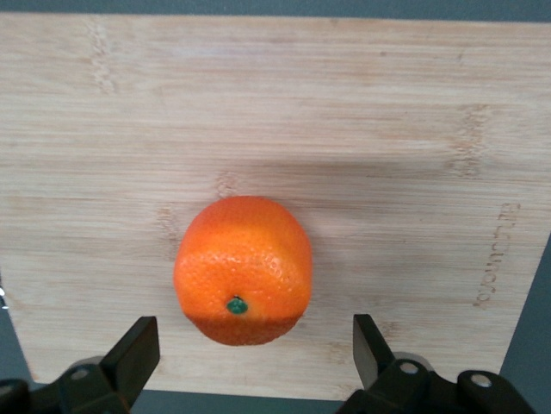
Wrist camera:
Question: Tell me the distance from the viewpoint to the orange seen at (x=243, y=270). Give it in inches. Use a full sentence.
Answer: Measured from the camera, the orange seen at (x=243, y=270) is 5.4 inches away.

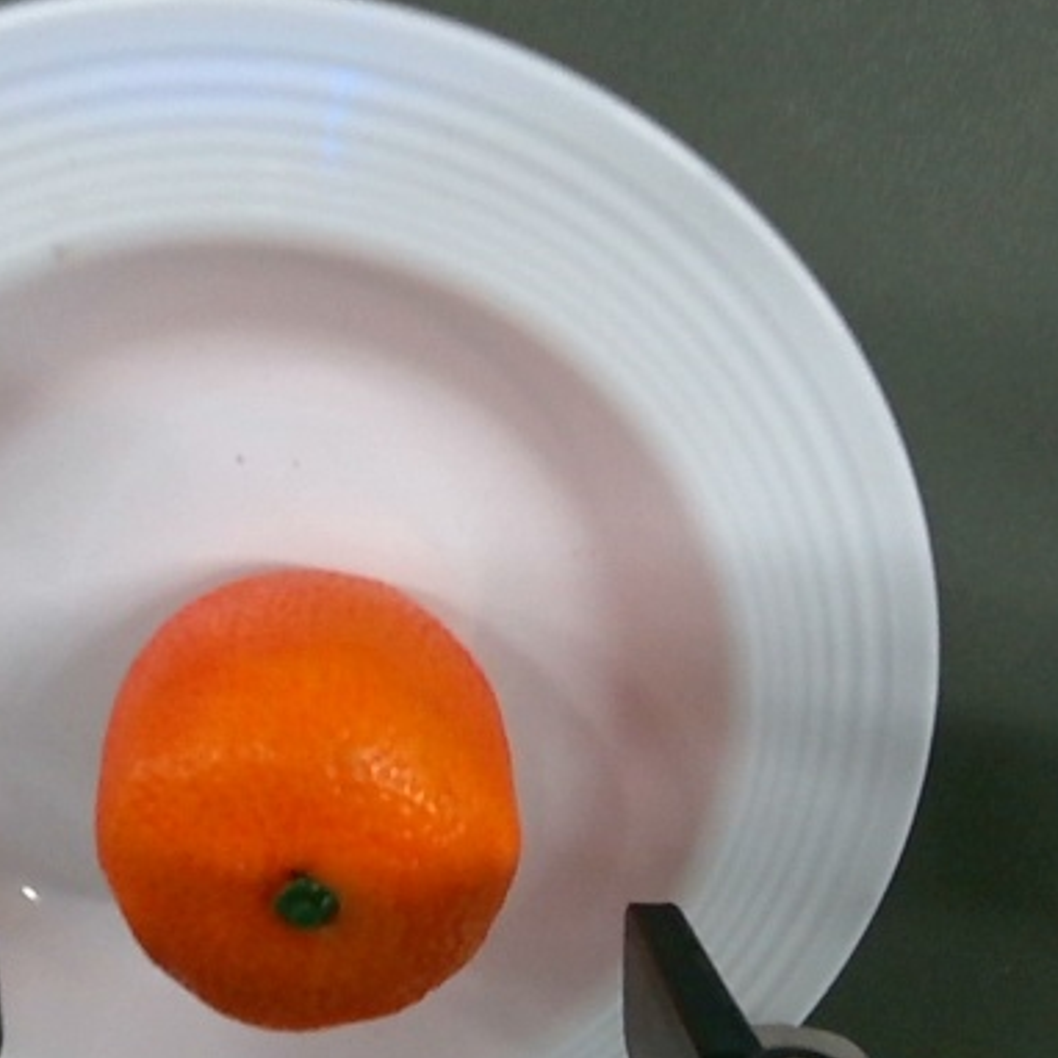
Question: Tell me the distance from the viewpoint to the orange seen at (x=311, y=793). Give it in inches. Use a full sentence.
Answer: Measured from the camera, the orange seen at (x=311, y=793) is 5.6 inches away.

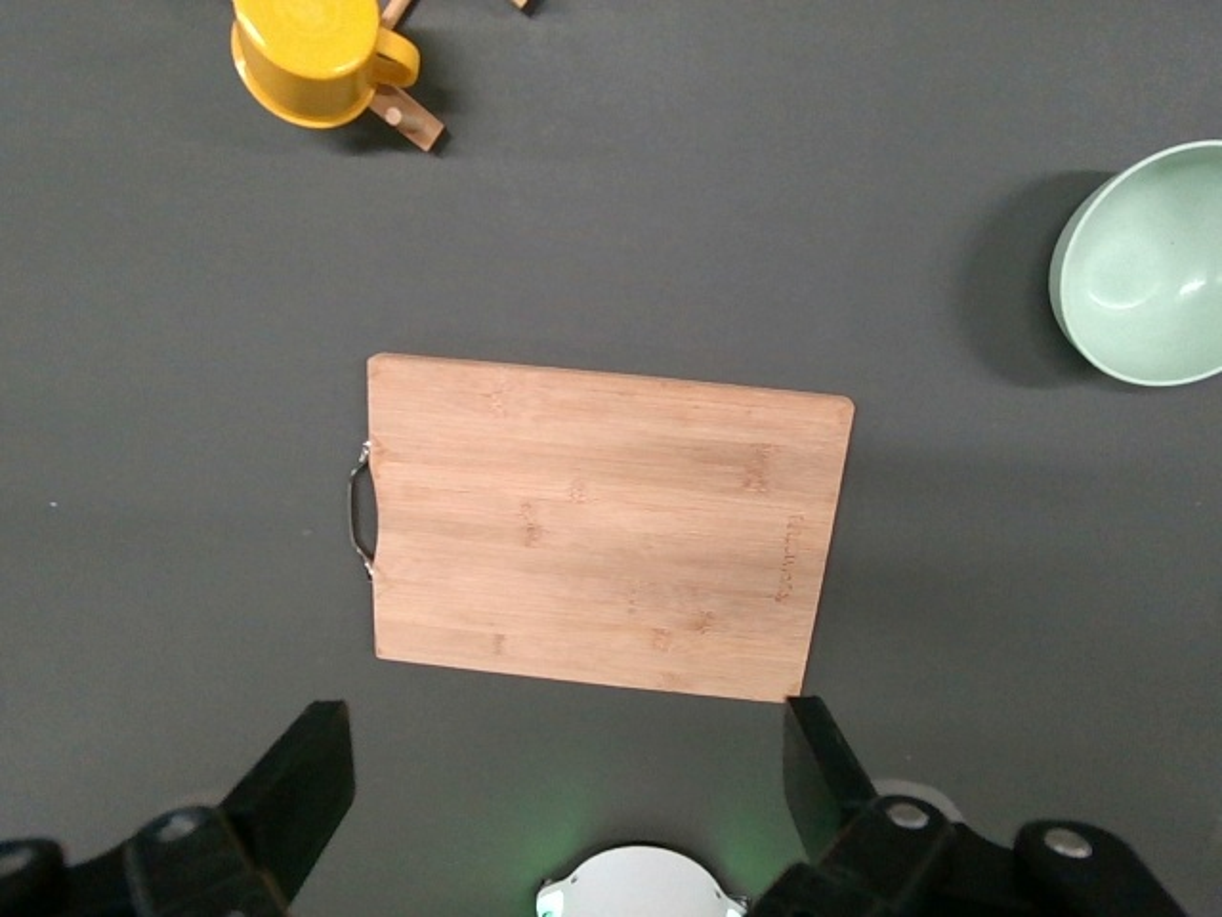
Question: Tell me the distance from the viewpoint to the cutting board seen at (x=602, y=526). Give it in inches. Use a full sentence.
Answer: Measured from the camera, the cutting board seen at (x=602, y=526) is 20.8 inches away.

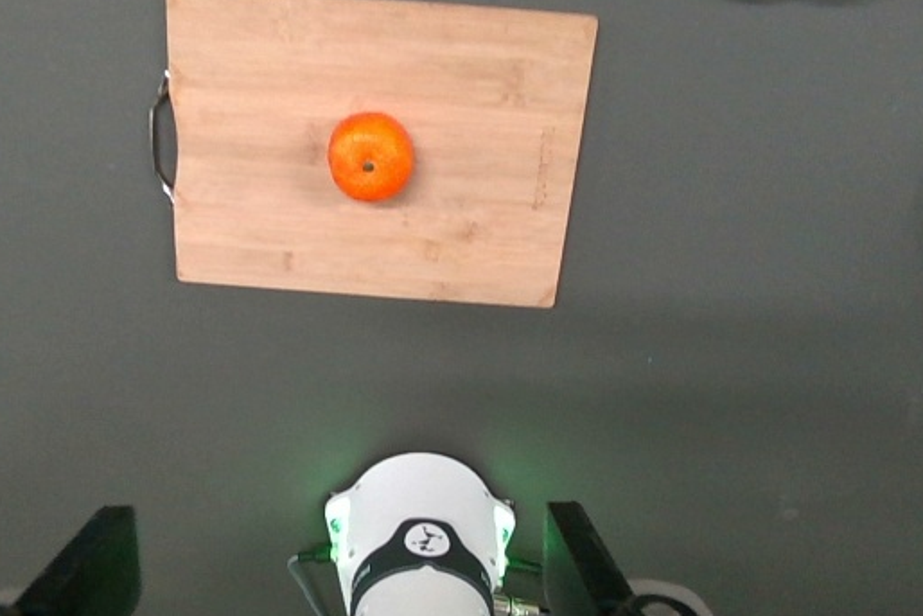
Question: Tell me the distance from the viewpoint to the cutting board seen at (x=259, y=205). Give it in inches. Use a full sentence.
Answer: Measured from the camera, the cutting board seen at (x=259, y=205) is 22.9 inches away.

